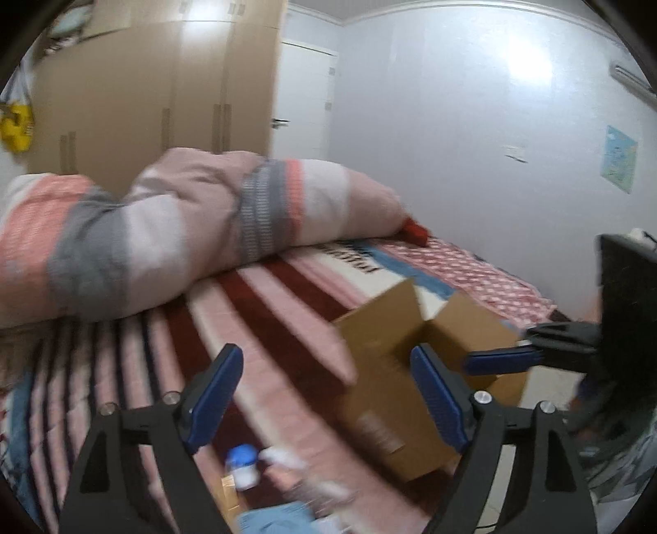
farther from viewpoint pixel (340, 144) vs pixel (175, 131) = pixel (340, 144)
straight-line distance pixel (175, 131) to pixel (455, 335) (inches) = 80.2
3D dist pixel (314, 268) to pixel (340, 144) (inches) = 100.5
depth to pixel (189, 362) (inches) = 14.7
